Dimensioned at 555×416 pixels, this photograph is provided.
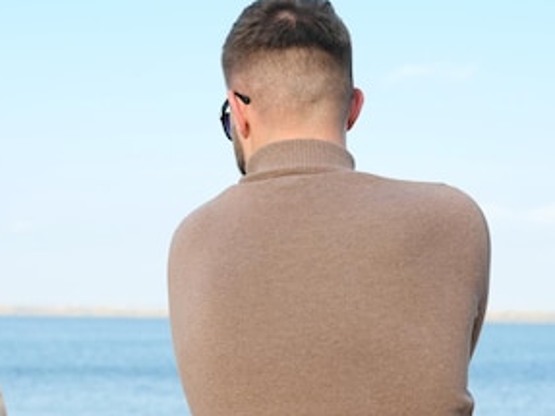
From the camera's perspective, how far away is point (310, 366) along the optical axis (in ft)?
7.01

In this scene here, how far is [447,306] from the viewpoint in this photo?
7.17 ft

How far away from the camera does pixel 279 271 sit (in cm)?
218

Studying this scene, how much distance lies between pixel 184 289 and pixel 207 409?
20cm

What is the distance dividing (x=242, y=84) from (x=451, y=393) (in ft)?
2.03

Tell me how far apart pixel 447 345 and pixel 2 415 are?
1330 millimetres

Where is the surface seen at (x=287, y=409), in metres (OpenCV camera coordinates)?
(0.01, 0.30, 2.15)

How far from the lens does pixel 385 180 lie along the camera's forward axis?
2.27m

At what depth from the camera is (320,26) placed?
233 cm

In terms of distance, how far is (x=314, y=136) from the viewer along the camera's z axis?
2345 millimetres

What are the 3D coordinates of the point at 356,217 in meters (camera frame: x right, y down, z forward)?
(0.12, 0.01, 2.20)

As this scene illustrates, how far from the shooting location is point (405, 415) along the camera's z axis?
6.99 ft

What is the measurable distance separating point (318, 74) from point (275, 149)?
14 centimetres

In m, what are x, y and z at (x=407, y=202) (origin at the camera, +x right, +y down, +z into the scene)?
(0.20, -0.01, 2.21)

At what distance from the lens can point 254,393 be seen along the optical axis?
2172mm

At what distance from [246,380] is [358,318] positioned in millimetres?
197

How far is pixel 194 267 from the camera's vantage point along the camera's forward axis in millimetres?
2274

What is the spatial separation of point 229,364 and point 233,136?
465 millimetres
